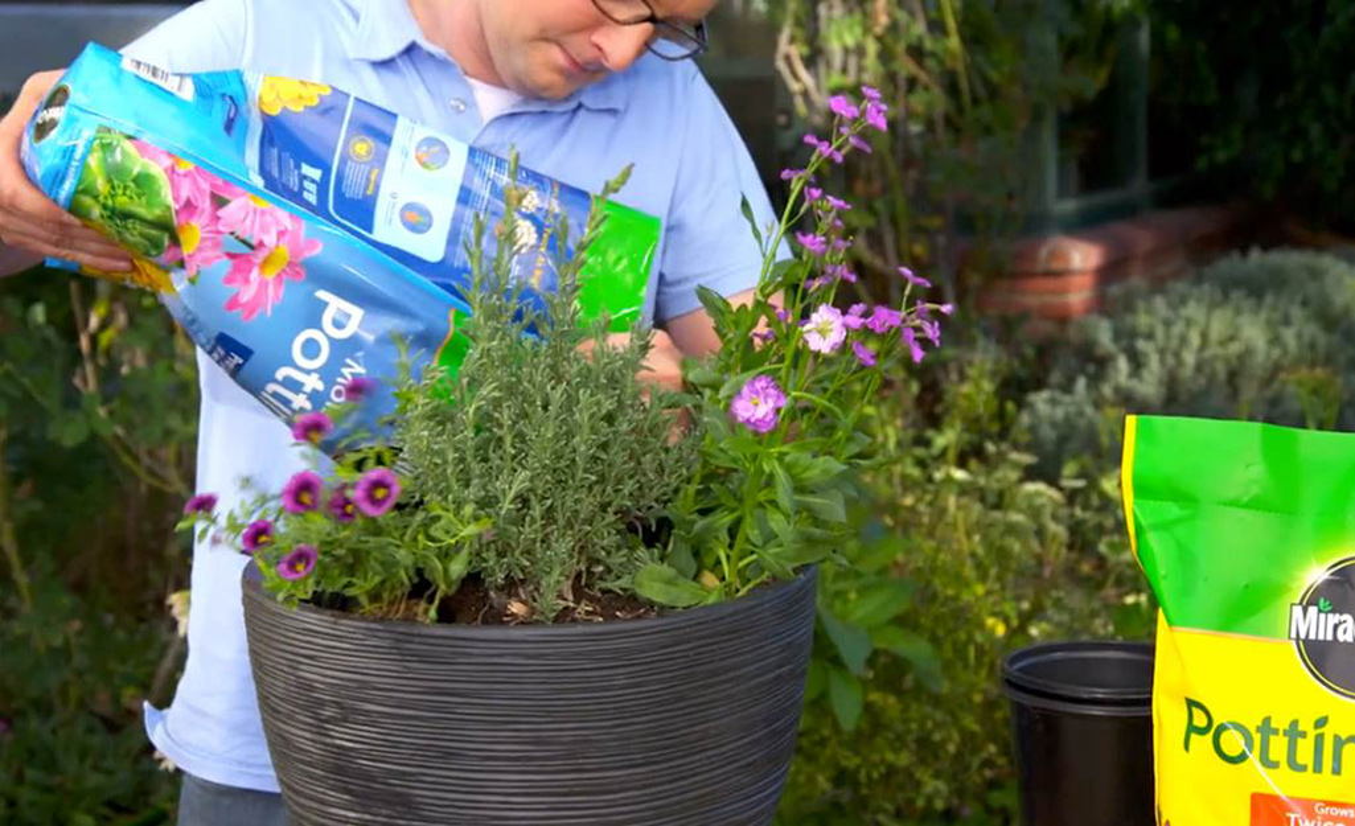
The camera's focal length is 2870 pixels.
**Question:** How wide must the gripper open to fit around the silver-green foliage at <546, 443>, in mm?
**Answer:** 184

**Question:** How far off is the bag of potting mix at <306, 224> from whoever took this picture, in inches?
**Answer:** 79.8

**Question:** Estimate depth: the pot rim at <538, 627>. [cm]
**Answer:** 187.4

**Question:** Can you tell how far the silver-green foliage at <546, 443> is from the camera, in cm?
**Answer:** 193.8

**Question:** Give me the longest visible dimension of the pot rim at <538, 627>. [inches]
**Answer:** 14.9

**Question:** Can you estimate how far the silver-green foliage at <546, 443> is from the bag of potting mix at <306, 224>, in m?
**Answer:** 0.249

